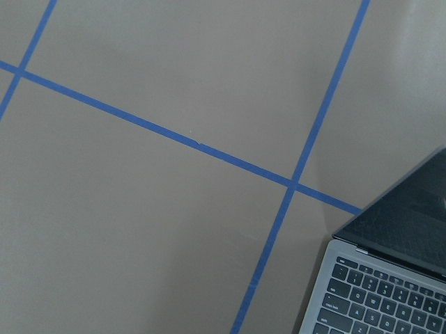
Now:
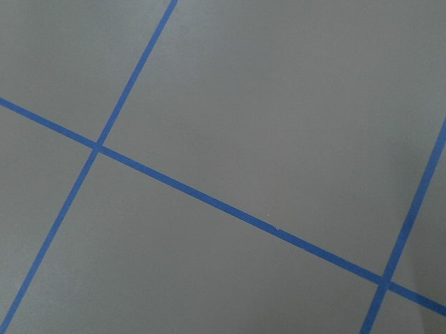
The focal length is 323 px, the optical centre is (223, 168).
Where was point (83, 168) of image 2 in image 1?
[5, 92]
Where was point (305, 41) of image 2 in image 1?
out of view
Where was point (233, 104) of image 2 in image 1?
[154, 26]
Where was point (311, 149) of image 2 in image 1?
[229, 68]
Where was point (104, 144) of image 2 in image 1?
[26, 69]
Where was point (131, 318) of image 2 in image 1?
[61, 233]
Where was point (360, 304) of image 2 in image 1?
[272, 204]
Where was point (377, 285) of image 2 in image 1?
[286, 187]
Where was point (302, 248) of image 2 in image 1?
[221, 158]
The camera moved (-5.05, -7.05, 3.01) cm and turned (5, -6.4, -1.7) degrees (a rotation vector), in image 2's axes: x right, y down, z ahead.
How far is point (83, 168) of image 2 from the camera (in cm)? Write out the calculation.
Match in image 1: (5, 92)
Lens distortion: small
Without the rotation = (5, 92) rotated by (-5, 6.4, 1.7) degrees = (59, 120)
Parallax in y = 120 - 168 = -48 px
Pixels from centre = 120 - 168 = -48 px
Depth = (focal length * move down - pixels from centre * move ahead) / parallax = (323 * (-7.05) - (-48) * 3.01) / (-48) = (-2277.15 - (-144.48)) / (-48) = -2132.67 / (-48) = 44.4 cm
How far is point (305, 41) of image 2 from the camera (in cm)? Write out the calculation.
Match in image 1: out of view, so can't triangulate
Depth: about 43.1 cm
